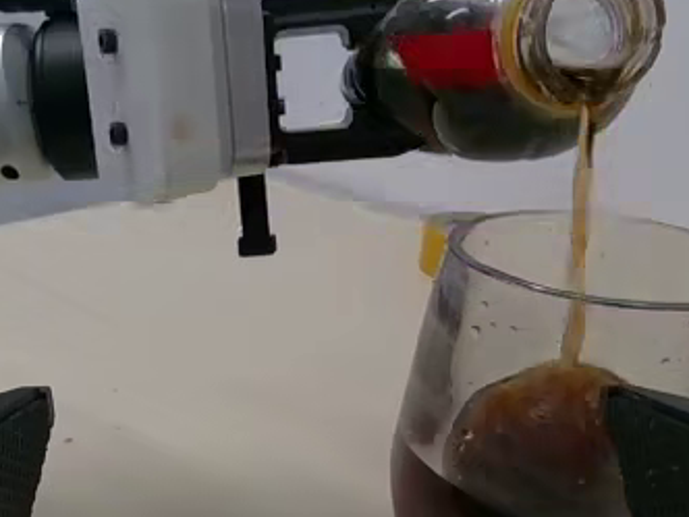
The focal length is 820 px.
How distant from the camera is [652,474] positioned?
98 millimetres

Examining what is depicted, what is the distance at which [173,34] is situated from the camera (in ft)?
0.616

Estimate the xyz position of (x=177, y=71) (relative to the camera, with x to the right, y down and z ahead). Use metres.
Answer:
(-0.039, -0.043, 0.190)

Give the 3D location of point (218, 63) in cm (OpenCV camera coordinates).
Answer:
(-3.0, -4.6, 19.6)

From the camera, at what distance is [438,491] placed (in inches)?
7.21

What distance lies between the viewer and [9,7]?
0.808 feet

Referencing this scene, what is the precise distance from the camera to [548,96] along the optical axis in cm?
18.8

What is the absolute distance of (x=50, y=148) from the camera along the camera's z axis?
23.9 cm

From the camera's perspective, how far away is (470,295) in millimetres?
178

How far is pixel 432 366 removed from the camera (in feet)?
0.621

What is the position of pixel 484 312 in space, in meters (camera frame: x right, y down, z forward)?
(0.029, 0.012, 0.177)

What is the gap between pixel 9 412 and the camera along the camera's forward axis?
86 millimetres
